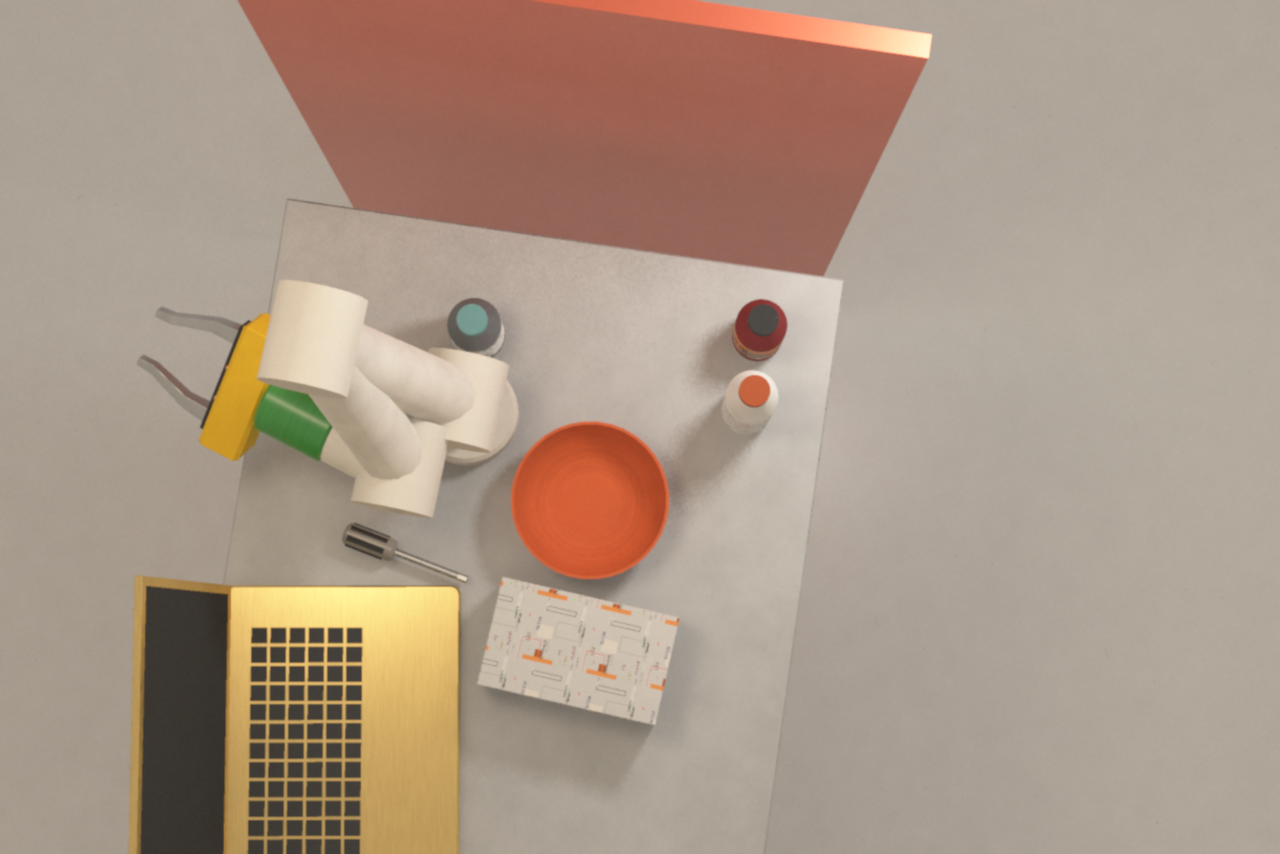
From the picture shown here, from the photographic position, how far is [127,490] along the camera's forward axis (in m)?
3.313

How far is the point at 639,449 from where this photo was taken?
7.748 ft

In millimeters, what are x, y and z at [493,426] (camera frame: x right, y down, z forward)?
(-141, 0, 2269)

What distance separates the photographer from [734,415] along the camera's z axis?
2.293 meters

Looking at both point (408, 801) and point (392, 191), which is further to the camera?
point (392, 191)

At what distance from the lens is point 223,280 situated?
3.347 m

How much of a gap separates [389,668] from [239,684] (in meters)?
0.150

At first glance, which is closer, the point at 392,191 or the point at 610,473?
the point at 610,473

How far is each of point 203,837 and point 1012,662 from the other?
1384 millimetres

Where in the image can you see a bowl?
(590, 500)

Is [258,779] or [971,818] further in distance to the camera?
[971,818]

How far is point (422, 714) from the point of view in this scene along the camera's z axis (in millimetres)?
2354

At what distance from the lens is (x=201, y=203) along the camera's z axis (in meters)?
3.359

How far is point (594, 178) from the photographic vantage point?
2.599 m

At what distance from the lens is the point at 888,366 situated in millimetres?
3339

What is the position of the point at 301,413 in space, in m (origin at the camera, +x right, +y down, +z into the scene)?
(-0.318, -0.013, 2.220)

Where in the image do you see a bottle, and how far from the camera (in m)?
(476, 327), 2.299 m

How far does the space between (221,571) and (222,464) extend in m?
0.150

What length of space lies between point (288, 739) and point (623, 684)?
1.122 ft
